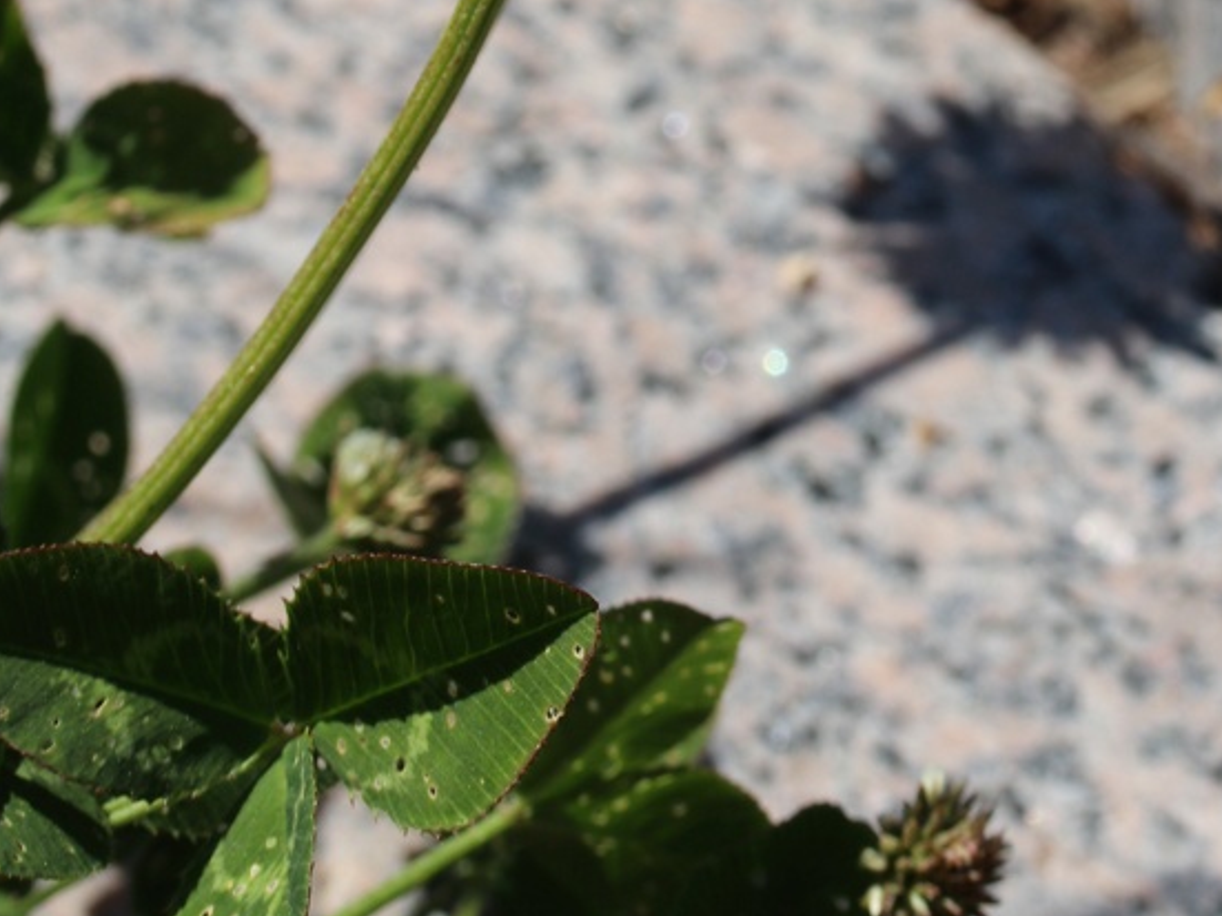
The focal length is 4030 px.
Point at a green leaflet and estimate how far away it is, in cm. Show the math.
Pixel: (433, 677)
Endpoints: (293, 688), (586, 664)
Size in the image = sqrt((586 - 293)^2 + (688 - 664)^2) = 294 px
True size ≈ 1.5 cm
Distance = focal length * true size / size in the image = 4030 * 1.5 / 294 = 20.6 cm
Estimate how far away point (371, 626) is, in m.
0.208
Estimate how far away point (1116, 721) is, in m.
0.282
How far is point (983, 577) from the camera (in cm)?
29.2
